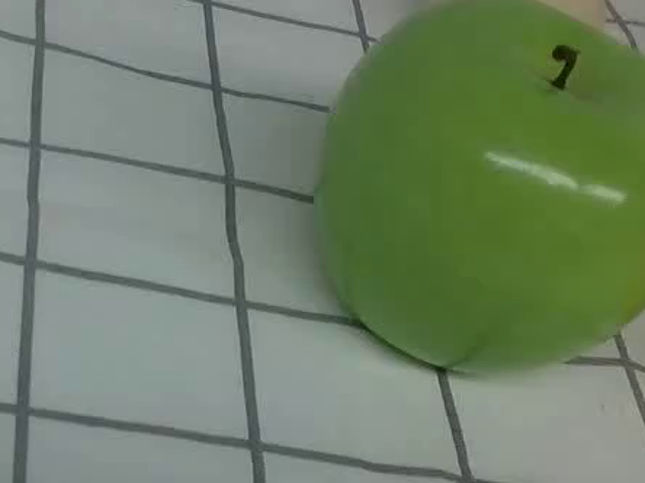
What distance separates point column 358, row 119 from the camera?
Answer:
27.3 centimeters
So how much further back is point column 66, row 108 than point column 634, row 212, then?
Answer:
4.5 centimeters
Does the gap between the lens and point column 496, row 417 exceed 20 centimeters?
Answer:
yes
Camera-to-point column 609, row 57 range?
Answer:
28.3 centimeters
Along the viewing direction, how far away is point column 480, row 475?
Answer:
27.6 centimeters
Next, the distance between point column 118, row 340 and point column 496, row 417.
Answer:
8.6 centimeters
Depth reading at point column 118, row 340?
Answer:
26.1 centimeters
